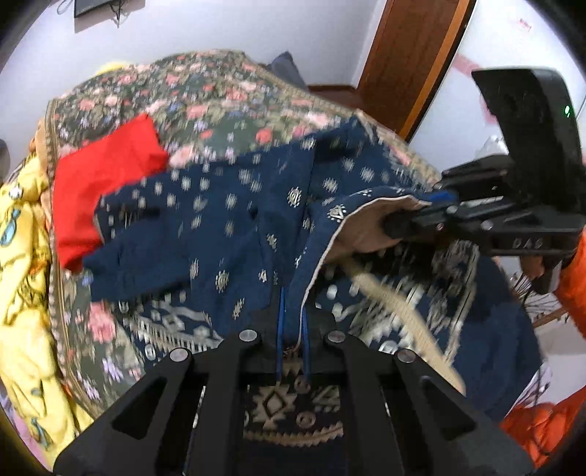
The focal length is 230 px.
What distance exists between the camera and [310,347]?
0.073 m

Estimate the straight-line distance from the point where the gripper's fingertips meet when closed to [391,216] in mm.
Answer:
85

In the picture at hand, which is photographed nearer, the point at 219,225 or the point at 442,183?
the point at 442,183

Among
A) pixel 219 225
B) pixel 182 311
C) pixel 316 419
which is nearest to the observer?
pixel 316 419

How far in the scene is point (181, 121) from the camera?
0.340 m

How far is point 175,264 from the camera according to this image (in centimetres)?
18.9

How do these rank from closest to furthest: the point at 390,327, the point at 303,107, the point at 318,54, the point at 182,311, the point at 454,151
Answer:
1. the point at 390,327
2. the point at 182,311
3. the point at 303,107
4. the point at 454,151
5. the point at 318,54

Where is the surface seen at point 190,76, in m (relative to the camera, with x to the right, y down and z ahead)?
(-0.257, -0.400, 0.416)

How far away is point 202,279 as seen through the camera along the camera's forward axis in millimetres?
173

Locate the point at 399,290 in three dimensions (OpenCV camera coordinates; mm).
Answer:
(83, 43, 158)

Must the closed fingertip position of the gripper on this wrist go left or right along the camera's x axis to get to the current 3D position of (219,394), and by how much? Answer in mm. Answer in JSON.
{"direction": "left", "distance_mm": 20}

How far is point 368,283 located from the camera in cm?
16.9

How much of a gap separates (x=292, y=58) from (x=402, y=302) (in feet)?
5.598

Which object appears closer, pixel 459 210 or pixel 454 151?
pixel 459 210

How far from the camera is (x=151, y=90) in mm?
402

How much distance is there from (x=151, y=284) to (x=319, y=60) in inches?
79.55

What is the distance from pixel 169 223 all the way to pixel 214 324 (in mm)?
124

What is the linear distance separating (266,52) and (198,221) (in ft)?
5.293

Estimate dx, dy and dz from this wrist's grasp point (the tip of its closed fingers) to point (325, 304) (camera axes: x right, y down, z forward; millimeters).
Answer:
(24, 17, 33)

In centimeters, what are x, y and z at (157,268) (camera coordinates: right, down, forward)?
(-13.1, 3.2, 18.7)

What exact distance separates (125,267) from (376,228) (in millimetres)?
238

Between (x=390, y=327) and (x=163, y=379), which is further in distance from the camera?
(x=390, y=327)

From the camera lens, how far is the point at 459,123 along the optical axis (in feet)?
2.736

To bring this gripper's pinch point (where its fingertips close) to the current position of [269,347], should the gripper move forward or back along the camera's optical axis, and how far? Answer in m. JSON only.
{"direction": "back", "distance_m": 0.058}

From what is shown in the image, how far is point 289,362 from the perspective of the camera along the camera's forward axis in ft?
0.445

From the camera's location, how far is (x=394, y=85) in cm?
151.8

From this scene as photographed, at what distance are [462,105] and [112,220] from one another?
54.82 inches
